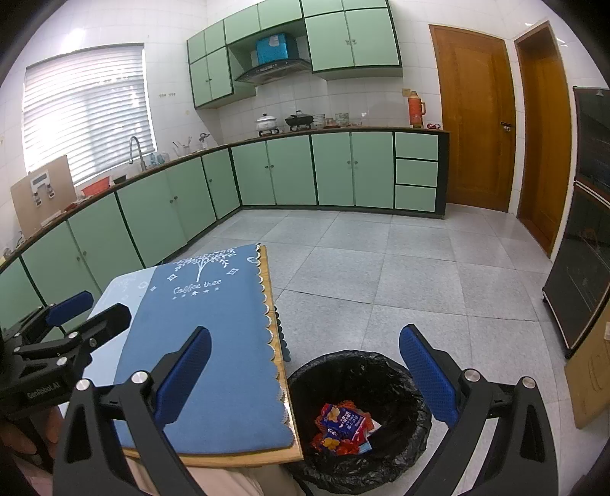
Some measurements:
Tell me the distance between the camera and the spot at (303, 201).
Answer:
2.28m.
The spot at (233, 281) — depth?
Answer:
0.52m.
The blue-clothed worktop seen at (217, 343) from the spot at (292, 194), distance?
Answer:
2.08m.
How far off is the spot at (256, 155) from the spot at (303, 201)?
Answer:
0.70m.
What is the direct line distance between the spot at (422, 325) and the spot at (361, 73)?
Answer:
2.16m.
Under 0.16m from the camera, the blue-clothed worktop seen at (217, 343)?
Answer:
No.
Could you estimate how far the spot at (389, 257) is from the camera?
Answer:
1.44m.
